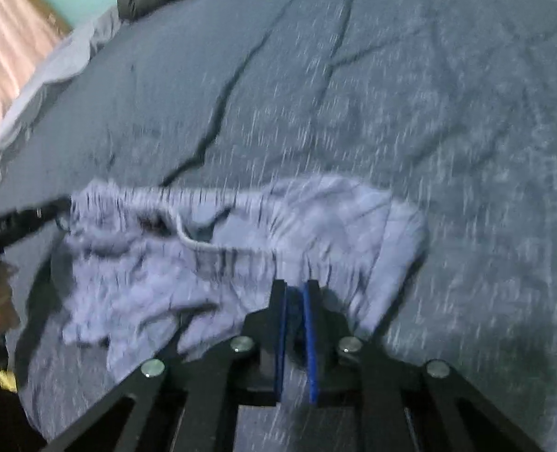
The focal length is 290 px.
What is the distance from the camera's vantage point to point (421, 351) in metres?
0.113

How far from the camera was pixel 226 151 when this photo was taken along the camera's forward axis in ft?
0.793

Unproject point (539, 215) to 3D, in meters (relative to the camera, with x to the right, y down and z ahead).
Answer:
(0.154, -0.005, 0.117)

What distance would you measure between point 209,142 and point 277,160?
83 millimetres

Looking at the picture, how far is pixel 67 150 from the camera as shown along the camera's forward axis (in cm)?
42.4

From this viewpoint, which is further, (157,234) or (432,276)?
(157,234)

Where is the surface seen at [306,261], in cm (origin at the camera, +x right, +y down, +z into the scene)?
(1.3, 1.7, 13.2)

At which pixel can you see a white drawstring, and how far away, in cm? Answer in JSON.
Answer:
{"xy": [182, 229], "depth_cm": 16.7}

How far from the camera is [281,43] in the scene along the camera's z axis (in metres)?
0.300

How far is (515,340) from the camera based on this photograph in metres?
0.095

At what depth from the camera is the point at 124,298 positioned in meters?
0.175

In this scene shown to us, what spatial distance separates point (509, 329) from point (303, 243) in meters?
0.115

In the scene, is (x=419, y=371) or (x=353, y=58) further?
(x=353, y=58)

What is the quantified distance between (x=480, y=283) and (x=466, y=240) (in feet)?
0.087

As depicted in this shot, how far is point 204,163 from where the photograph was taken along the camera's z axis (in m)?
0.246

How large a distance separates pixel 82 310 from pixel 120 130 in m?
0.270

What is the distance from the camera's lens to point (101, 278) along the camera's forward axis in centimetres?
19.4

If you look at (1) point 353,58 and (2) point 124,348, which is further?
(1) point 353,58
